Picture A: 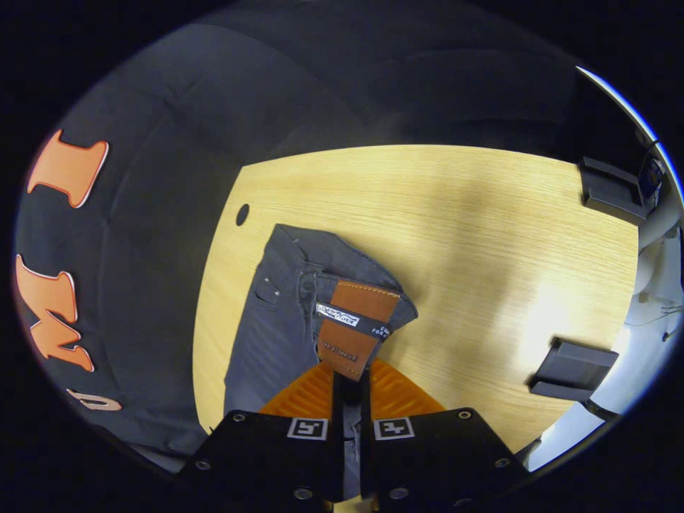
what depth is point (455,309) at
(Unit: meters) 0.191
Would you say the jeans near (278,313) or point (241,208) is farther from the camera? point (241,208)
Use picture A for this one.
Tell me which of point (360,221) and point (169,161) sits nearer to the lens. point (360,221)
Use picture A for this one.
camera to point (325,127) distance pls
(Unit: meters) 0.548
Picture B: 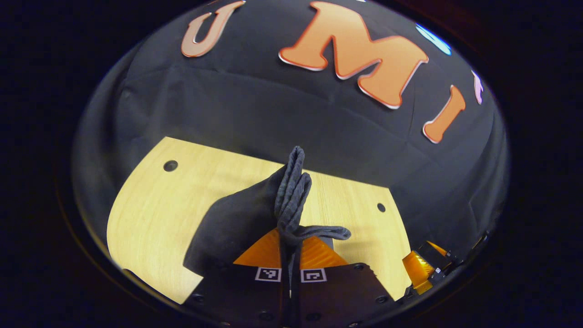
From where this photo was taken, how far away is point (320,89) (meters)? 0.273
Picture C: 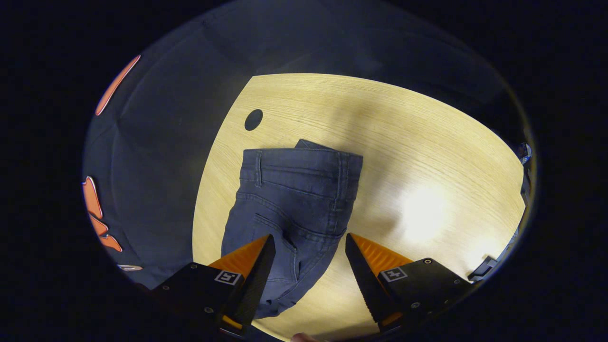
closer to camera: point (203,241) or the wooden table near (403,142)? wooden table near (403,142)
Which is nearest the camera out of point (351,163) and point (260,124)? point (351,163)
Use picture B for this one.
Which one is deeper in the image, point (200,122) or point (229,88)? point (200,122)
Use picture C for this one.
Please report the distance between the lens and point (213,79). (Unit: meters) 0.251
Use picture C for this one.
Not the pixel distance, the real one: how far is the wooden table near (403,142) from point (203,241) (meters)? 0.572
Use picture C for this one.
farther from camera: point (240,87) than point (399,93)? yes
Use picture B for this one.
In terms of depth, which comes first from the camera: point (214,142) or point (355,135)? point (355,135)
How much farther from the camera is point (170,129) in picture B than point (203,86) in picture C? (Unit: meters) 0.177
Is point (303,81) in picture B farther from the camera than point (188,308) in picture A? no
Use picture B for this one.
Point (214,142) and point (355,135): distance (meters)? 0.454
